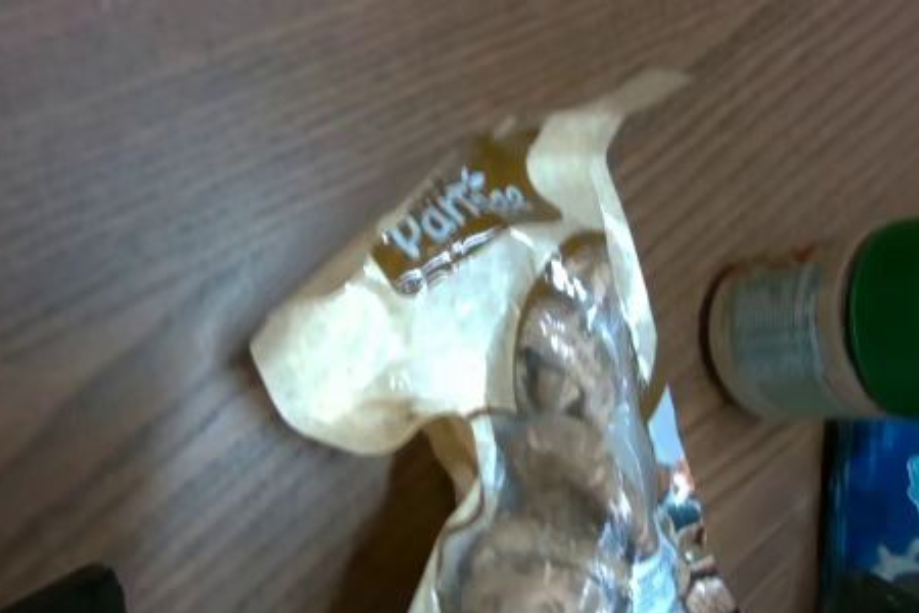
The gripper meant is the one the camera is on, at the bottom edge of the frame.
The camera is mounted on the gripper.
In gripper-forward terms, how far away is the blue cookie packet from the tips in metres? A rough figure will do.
0.14
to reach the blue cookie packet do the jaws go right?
yes
